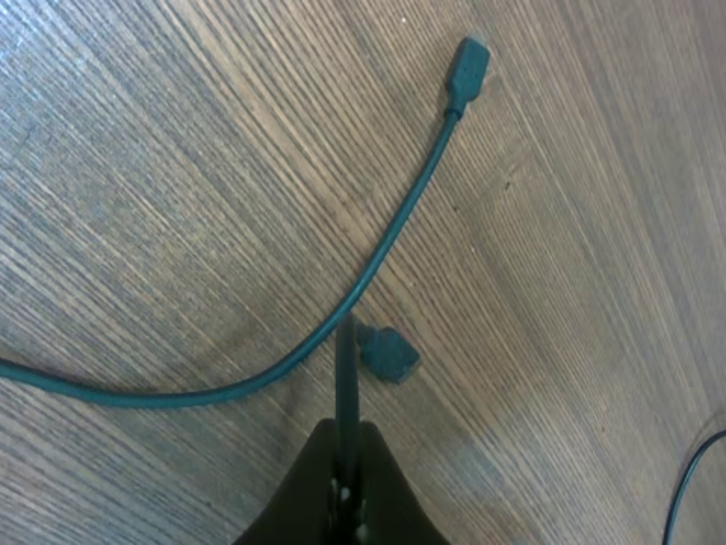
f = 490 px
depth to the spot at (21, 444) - 12.2 centimeters.
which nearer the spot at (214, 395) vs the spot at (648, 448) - The spot at (214, 395).
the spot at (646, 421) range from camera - 29.2 centimeters.
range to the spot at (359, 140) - 16.6 centimeters.
